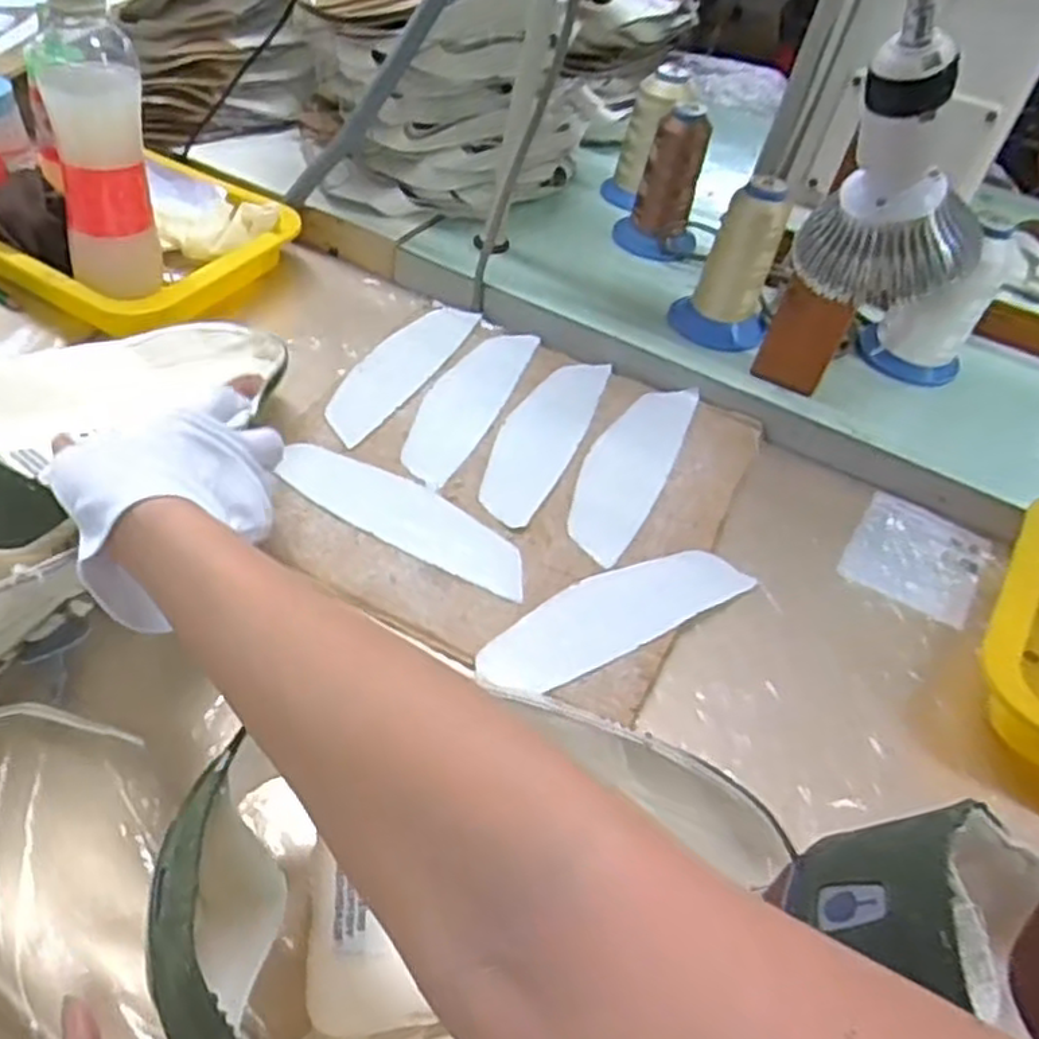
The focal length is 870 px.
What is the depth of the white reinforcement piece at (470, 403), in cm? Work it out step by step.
Edges: (532, 335), (427, 486)
True size: about 12.9 cm
Size in the image = sqrt((532 - 427)^2 + (486 - 335)^2) = 184 px
Depth = focal length * true size / size in the image = 870 * 12.9 / 184 = 61.0 cm
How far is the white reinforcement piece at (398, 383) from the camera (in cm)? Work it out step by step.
Edges: (331, 429), (460, 309)
True size: about 12.8 cm
Size in the image = sqrt((460 - 331)^2 + (429 - 309)^2) = 176 px
Depth = focal length * true size / size in the image = 870 * 12.8 / 176 = 63.3 cm
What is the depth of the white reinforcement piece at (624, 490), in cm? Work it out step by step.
Edges: (690, 390), (601, 567)
True size: about 13.1 cm
Size in the image = sqrt((690 - 601)^2 + (567 - 390)^2) = 198 px
Depth = focal length * true size / size in the image = 870 * 13.1 / 198 = 57.6 cm
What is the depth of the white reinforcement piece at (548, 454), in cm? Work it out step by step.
Edges: (587, 364), (497, 520)
True size: about 12.3 cm
Size in the image = sqrt((587 - 497)^2 + (520 - 364)^2) = 180 px
Depth = focal length * true size / size in the image = 870 * 12.3 / 180 = 59.5 cm
